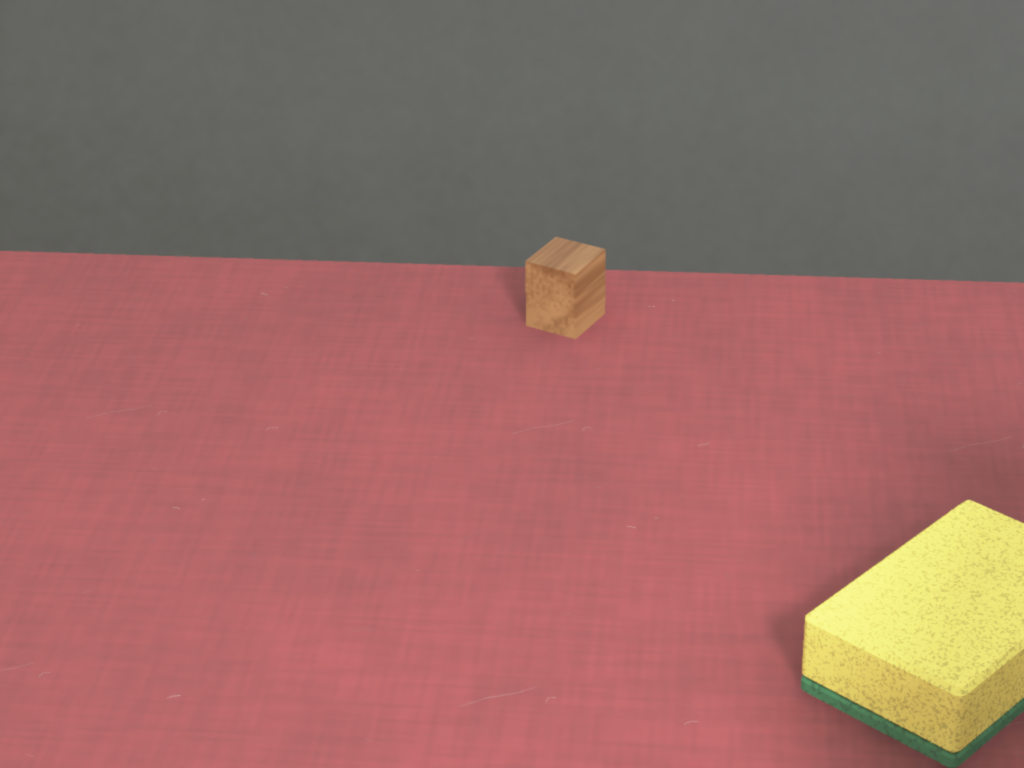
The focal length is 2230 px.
> Not the pixel distance, the real one: how far is the sponge at pixel (929, 637) from the spot at pixel (901, 725)? Tell me briefly.
Around 32 millimetres.
> Tell me which of the spot at pixel (901, 725) and the spot at pixel (36, 529) sits nearer to the lens. Tell me briefly.
The spot at pixel (901, 725), it seems.
> For the log: distance between the block at pixel (565, 287) and the spot at pixel (633, 495)? Tell me briefly.
Best guess: 141 millimetres.
> Is the sponge at pixel (929, 637) further away from the camera than the spot at pixel (633, 495)? Write 1 for yes and 0 for no.
0
> Give me the range from the camera to the block at pixel (565, 287). Tell me briefly.
Estimated at 1030 millimetres.
> What distance separates the spot at pixel (829, 702) from the spot at pixel (817, 685)? Answer in a sentence.
I get 7 millimetres.
> Tell me the distance from the camera to the spot at pixel (817, 685). Tell me briefly.
805 millimetres or so.
